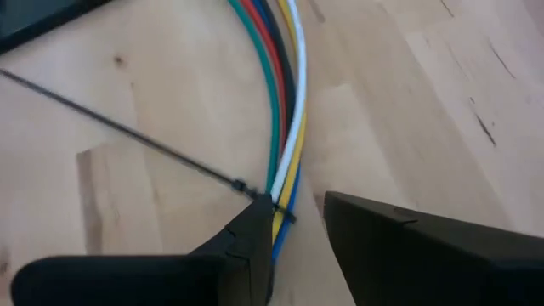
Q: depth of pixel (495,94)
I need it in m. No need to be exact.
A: 0.15 meters.
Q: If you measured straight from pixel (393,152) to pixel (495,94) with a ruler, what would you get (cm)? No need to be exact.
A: 7 centimeters.
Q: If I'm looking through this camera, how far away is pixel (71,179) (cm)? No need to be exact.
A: 17 centimeters.
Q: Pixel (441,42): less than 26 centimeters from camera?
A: Yes.
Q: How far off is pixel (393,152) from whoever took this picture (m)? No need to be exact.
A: 0.15 meters.
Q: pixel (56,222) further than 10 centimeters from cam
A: Yes.
